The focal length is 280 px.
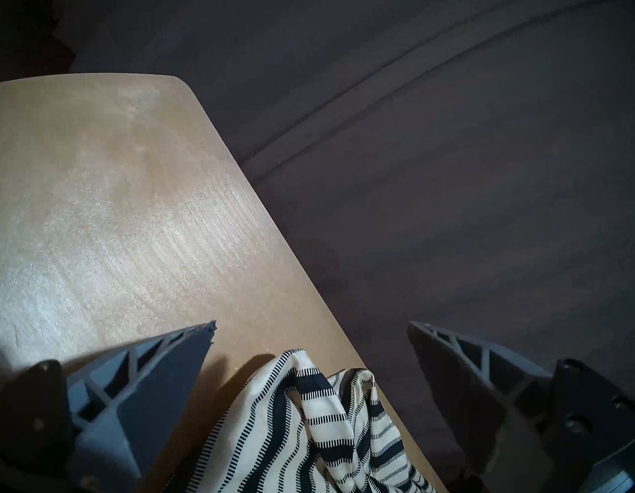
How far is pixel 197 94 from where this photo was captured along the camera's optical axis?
2.631ft

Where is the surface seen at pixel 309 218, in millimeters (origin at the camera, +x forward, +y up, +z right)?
(882, 90, -25)

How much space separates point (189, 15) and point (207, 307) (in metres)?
0.925

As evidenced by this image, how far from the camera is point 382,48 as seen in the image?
64.5 centimetres

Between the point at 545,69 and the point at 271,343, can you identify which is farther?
the point at 545,69

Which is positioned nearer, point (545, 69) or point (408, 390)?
point (545, 69)

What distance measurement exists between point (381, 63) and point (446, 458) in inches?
62.88

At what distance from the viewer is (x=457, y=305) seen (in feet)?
2.816

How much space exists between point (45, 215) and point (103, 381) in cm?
12.2

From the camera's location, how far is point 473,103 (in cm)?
64.1

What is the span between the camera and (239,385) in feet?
0.650

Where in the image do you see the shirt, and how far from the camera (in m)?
[292, 446], 0.184 m

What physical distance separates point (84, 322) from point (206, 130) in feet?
0.719

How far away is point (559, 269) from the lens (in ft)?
2.363

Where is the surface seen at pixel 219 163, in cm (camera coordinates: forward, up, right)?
(27.9, 8.4, -10.0)

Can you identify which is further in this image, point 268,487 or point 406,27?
point 406,27

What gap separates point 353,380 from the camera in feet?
0.960

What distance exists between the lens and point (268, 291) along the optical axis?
0.269 metres
